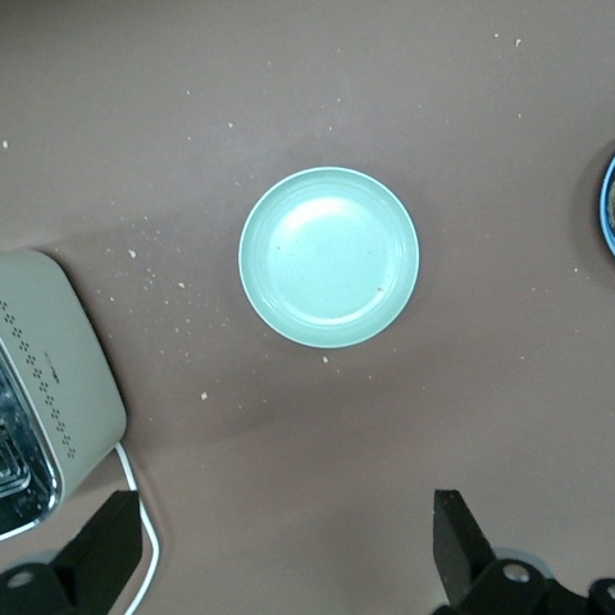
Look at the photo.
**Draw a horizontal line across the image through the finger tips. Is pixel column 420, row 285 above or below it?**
Above.

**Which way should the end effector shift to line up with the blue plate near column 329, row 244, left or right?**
Right.

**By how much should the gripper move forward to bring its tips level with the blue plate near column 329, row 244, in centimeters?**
40.4 centimeters.

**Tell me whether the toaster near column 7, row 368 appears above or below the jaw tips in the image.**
Above.

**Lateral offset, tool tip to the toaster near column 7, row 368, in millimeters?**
Left: 246 millimeters.

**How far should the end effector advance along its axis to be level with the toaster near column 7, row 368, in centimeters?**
23.7 centimeters.

